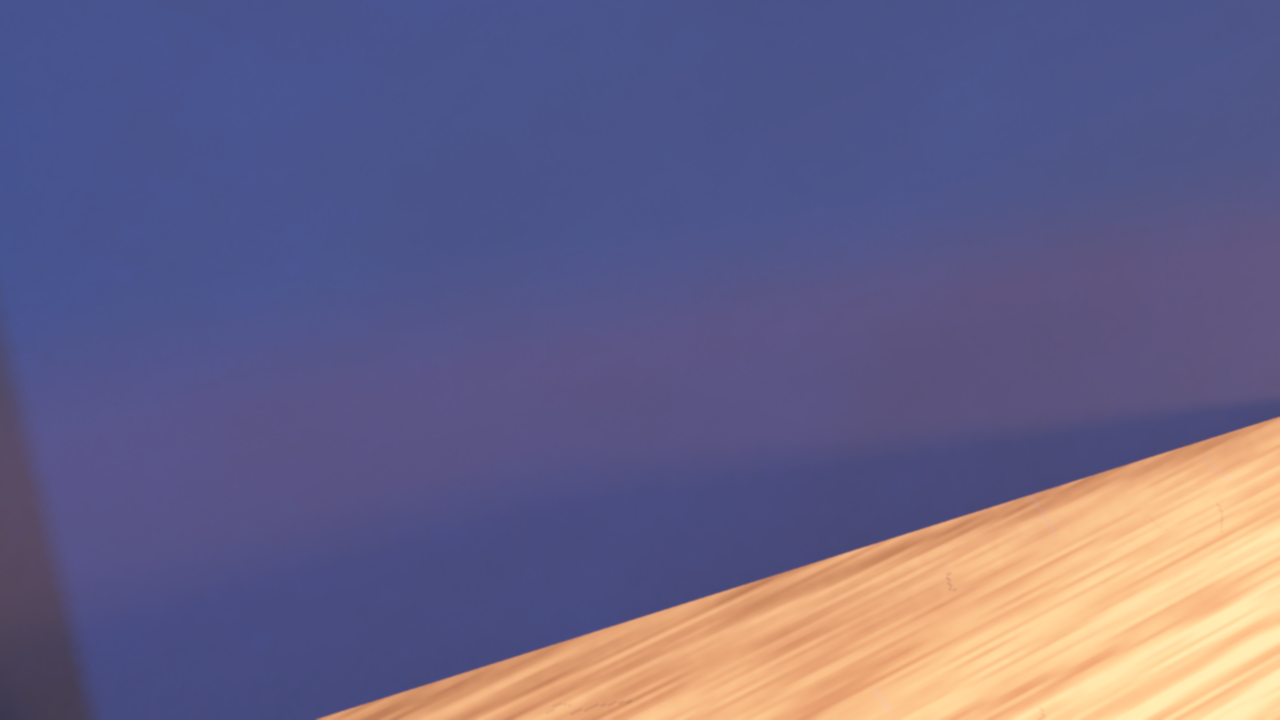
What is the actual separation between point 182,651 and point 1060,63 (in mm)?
196

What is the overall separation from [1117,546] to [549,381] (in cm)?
14.9

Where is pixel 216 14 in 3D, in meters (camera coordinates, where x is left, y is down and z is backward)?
(0.062, -0.051, -0.314)

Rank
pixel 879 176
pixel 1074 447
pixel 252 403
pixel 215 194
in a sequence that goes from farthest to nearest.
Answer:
pixel 1074 447 → pixel 879 176 → pixel 252 403 → pixel 215 194

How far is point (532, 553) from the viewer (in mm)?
425

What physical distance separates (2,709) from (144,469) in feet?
0.20

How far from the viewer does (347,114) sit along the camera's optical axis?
336 mm

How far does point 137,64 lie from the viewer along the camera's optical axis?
12.37 inches

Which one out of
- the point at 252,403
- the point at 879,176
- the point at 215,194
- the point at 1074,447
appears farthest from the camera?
the point at 1074,447

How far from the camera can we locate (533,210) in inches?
14.36

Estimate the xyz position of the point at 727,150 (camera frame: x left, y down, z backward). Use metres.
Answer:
(-0.015, -0.036, -0.374)

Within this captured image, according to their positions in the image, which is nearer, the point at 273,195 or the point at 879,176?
the point at 273,195

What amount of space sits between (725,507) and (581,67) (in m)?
0.12

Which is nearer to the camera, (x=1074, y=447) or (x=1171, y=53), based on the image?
(x=1171, y=53)

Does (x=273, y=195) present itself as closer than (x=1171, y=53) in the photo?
Yes

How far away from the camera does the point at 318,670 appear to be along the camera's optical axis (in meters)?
0.42

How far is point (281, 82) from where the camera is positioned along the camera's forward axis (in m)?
0.33

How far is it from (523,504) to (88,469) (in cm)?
8.8

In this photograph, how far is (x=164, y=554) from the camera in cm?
38.3

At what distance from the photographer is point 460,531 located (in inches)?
16.20

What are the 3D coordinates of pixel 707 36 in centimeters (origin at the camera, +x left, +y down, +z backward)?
(-1.1, -5.3, -35.5)

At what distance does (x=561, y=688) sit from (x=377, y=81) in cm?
15.5

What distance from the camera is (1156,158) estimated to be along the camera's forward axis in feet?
1.39
